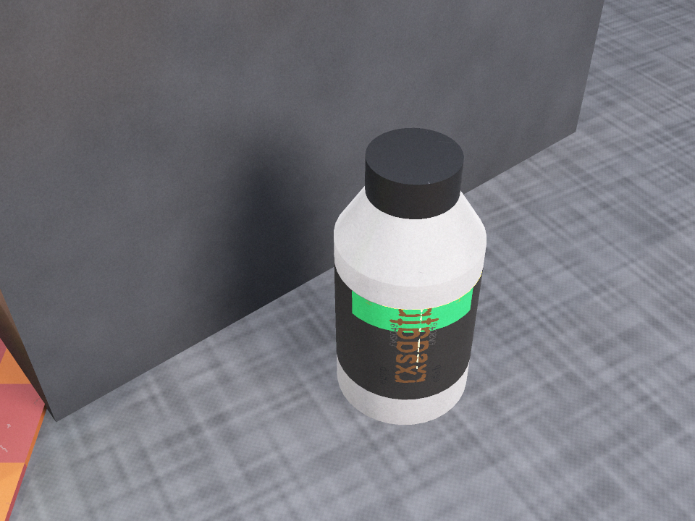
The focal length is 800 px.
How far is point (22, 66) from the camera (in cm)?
21.7
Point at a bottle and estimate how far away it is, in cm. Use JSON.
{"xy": [407, 280], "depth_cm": 24.7}
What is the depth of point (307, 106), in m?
0.295
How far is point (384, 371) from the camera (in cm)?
27.7
